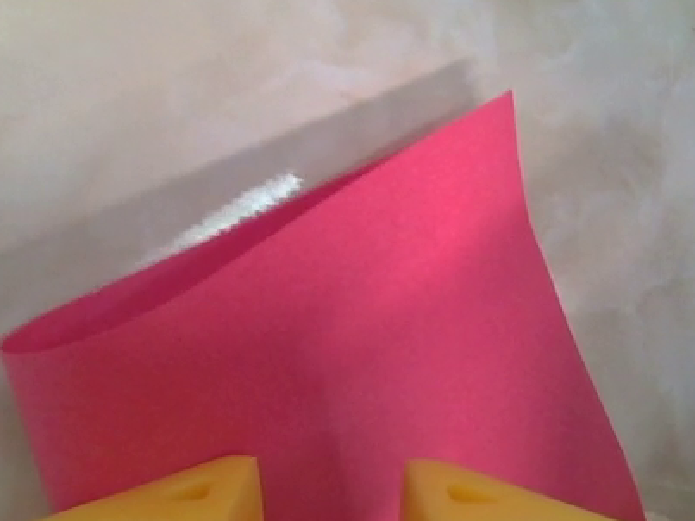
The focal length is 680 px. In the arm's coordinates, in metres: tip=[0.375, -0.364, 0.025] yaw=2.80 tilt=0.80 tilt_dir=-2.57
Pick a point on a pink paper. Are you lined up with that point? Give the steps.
Pink paper: at (371, 326)
Going straight down, the gripper lands at: (303, 481)
Gap right in the picture ≈ 0.011 m
Gap up in the picture ≈ 0.022 m
Picture right, in the arm's axes = (cos(yaw), sin(yaw)) = (cos(2.80), sin(2.80)) = (-0.942, 0.335)
Picture up, in the arm's axes = (-sin(yaw), cos(yaw)) = (-0.335, -0.942)
Move = gap right × picture right + gap up × picture up = 0.011 × (-0.942, 0.335) + 0.022 × (-0.335, -0.942) = (-0.018, -0.017) m
New position = tip + move = (0.375, -0.364) + (-0.018, -0.017) = (0.357, -0.381) m
Distance to move = √((-0.018)² + (-0.017)²) = 0.025 m
Lined up (within 0.02 m)? 0.025 ≥ 0.02, so no
